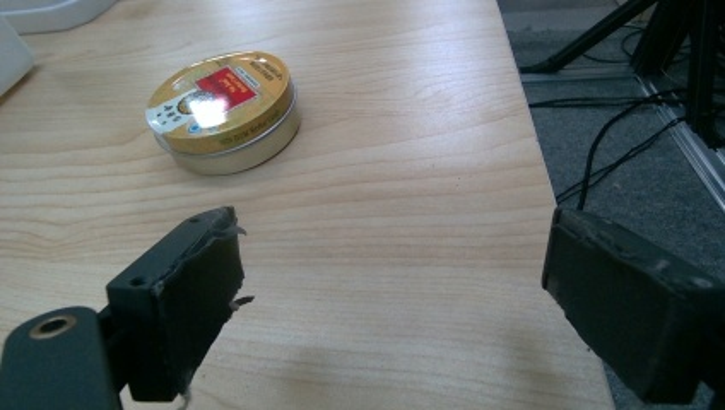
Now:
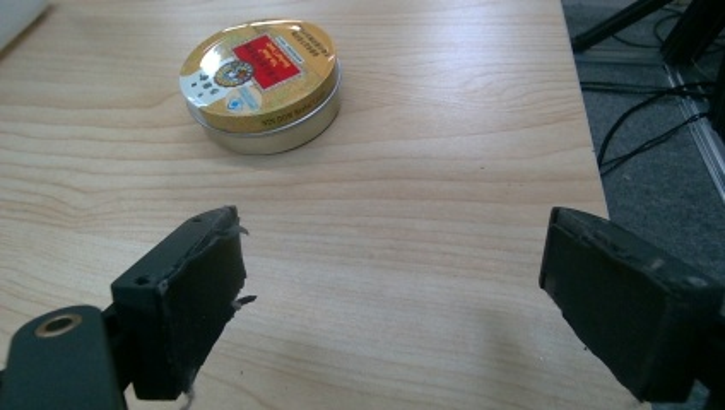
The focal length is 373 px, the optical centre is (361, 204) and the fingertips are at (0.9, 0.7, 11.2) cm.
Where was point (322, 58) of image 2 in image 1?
[276, 82]
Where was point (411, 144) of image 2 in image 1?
[367, 151]
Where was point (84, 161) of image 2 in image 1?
[60, 197]
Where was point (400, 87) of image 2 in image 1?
[355, 103]
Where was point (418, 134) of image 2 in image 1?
[373, 141]
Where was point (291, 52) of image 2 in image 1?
[249, 79]
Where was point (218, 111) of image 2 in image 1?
[179, 135]
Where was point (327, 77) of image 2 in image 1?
[280, 97]
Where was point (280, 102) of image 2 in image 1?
[236, 122]
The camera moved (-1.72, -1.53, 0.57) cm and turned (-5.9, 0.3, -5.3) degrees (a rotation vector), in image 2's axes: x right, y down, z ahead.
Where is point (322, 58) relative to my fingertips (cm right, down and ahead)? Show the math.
In image 1: (276, 82)
Lens distortion: small
Without the rotation = (276, 82) rotated by (5.9, -0.3, 5.3) degrees = (284, 30)
Shift in x = 284 - 322 = -38 px
Pixels from centre = 284 - 361 = -77 px
Depth = (focal length * move right - pixels from centre * move ahead) / shift = (373 * (-1.72) - (-77) * 0.57) / (-38) = (-641.56 - (-43.89)) / (-38) = -597.67 / (-38) = 15.7 cm
Right of the camera = (x - centre x) * depth / focal length = (322 - 361) * 15.7 / 373 = -1.6 cm
Down from the camera = (y - centre y) * depth / focal length = (58 - 204) * 15.7 / 373 = -6.1 cm
From the fingertips = (right, down, depth) - fingertips = (-1.6, -6.1, 15.7) - (0.9, 0.7, 11.2) = (-2.5, -6.8, 4.5) cm
Between the fingers? no
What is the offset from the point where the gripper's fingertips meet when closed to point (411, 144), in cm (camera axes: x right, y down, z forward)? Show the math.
In image 1: (367, 151)
Lens distortion: small
Without the rotation = (367, 151) rotated by (5.9, -0.3, 5.3) degrees = (372, 112)
Shift in x = 372 - 411 = -39 px
Pixels from centre = 372 - 361 = 11 px
Depth = (focal length * move right - pixels from centre * move ahead) / shift = (373 * (-1.72) - 11 * 0.57) / (-39) = (-641.56 - 6.27) / (-39) = -647.83 / (-39) = 16.6 cm
Right of the camera = (x - centre x) * depth / focal length = (411 - 361) * 16.6 / 373 = 2.2 cm
Down from the camera = (y - centre y) * depth / focal length = (144 - 204) * 16.6 / 373 = -2.7 cm
From the fingertips = (right, down, depth) - fingertips = (2.2, -2.7, 16.6) - (0.9, 0.7, 11.2) = (1.3, -3.4, 5.4) cm
Between the fingers? no
